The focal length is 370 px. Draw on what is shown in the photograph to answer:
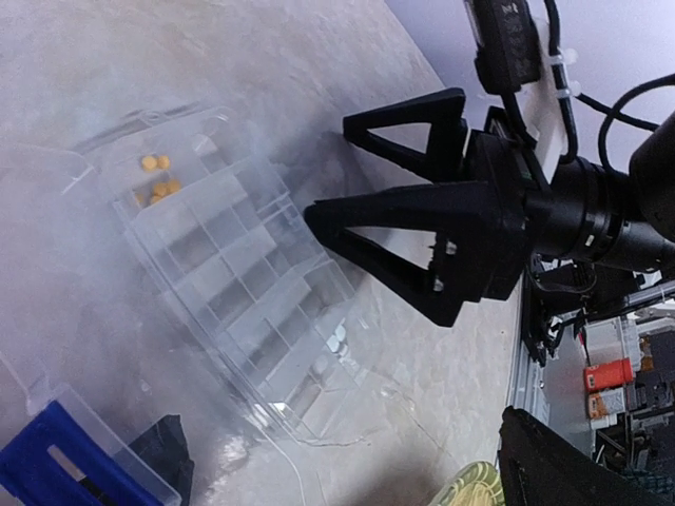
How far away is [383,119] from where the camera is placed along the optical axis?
21.7 cm

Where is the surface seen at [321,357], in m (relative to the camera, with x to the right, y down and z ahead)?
(-0.008, 0.047, 0.163)

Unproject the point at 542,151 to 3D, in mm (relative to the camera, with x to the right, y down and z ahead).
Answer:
(92, -46, 146)

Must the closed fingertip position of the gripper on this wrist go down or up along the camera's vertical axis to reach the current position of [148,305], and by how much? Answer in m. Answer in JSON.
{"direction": "up", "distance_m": 0.033}

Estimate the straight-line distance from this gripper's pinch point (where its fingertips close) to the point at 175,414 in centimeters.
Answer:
5.7

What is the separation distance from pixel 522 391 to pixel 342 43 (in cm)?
37.9

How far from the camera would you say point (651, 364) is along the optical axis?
266.8cm

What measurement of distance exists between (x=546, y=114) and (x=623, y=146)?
1.652ft

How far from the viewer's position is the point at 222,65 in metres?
0.173

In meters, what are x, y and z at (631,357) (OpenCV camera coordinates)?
(0.659, 0.235, 0.635)

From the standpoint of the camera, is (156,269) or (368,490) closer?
(156,269)

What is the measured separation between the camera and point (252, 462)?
12.1 cm

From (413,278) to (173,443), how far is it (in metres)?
0.116

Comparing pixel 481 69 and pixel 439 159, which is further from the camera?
pixel 439 159

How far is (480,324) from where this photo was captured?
303 mm

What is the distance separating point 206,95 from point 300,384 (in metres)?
0.139

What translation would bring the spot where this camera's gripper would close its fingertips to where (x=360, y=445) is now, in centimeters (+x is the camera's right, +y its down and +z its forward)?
(0.9, 4.1, 6.8)

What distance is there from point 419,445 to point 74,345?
183 millimetres

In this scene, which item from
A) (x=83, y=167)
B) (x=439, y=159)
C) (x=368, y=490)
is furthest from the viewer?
(x=439, y=159)

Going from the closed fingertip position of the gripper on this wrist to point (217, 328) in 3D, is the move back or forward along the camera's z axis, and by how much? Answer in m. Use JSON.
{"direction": "forward", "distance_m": 0.037}

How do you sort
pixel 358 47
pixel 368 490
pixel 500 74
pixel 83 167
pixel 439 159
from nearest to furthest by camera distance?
1. pixel 83 167
2. pixel 500 74
3. pixel 368 490
4. pixel 439 159
5. pixel 358 47

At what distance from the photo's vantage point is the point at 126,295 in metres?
0.109

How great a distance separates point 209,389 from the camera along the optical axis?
4.73 inches

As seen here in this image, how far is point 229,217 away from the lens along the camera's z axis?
0.494ft

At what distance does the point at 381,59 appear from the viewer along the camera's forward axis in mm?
334

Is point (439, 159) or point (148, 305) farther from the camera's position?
point (439, 159)

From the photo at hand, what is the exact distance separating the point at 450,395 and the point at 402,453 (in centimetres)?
6.8
